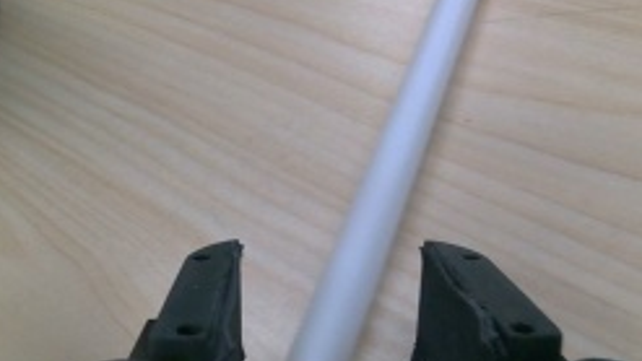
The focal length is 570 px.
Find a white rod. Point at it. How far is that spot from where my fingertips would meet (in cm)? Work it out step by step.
Where the fingertips would meet: at (327, 284), depth ~ 11.2 cm
White rod: at (323, 349), depth ~ 11.6 cm
Forward = object depth - fingertip depth = 11.6 - 11.2 = 0.4 cm
Right of the fingertips ~ 0.0 cm
Down from the fingertips ~ 1.4 cm
Distance = sqrt(forward**2 + right**2 + down**2) = sqrt(0.4**2 + 0.0**2 + 1.4**2) = 1.5 cm
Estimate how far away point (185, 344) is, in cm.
7.0
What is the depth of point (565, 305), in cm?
12.1
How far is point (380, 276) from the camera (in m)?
0.131
